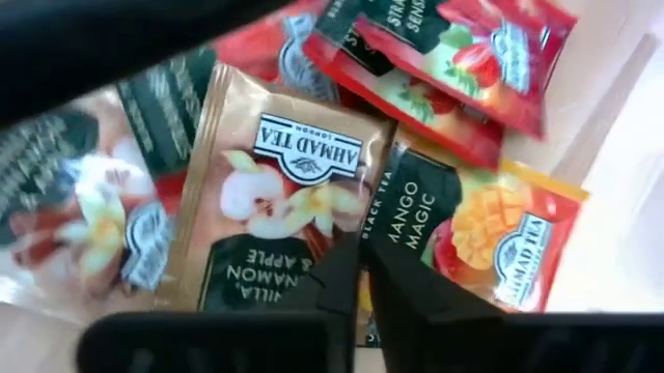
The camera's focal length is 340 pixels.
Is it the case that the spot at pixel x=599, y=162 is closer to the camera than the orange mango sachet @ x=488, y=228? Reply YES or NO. NO.
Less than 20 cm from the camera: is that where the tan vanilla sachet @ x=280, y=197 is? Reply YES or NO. YES.
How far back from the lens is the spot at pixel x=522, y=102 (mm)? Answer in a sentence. Along the camera's viewing axis, the spot at pixel x=522, y=102 is 119 mm out.
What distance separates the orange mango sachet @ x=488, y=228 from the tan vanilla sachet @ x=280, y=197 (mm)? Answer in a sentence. The direct distance between the orange mango sachet @ x=488, y=228 and the tan vanilla sachet @ x=280, y=197 works out to 75 mm.
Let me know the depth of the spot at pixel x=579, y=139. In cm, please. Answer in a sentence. The z-distance from the camera to the spot at pixel x=579, y=139 is 15.2 cm.
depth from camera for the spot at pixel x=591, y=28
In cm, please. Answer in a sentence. The distance between the lens and the spot at pixel x=591, y=28 is 16.2 cm.
